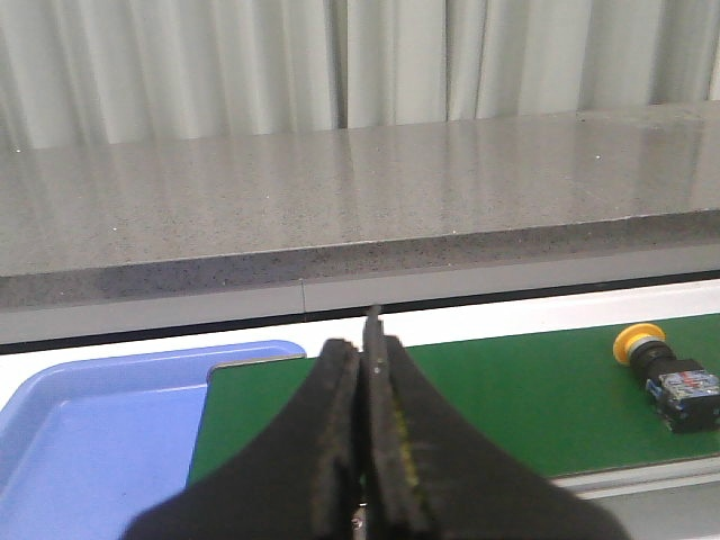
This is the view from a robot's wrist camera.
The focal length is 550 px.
Depth estimate for point (474, 196), please.
Approximately 70.5 cm.
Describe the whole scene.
A dark, blurry gripper reaches up from the bottom of the view over a flat green surface with a blue tray to its left. A black object with a yellow-orange ring at one end lies on the right of the green surface. Behind them are a speckled grey-brown countertop and pale hanging curtains.
what is distance of the long green conveyor belt near (506, 399) to the camera
The camera is 38.8 cm from the long green conveyor belt near (506, 399).
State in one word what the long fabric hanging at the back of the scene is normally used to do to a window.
Cover
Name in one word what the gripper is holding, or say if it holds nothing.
Nothing
Tell me the distance from the viewpoint to point (33, 462).
The depth is 43.7 cm.
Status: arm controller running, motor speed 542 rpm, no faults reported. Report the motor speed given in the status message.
The motor speed is 542 rpm.
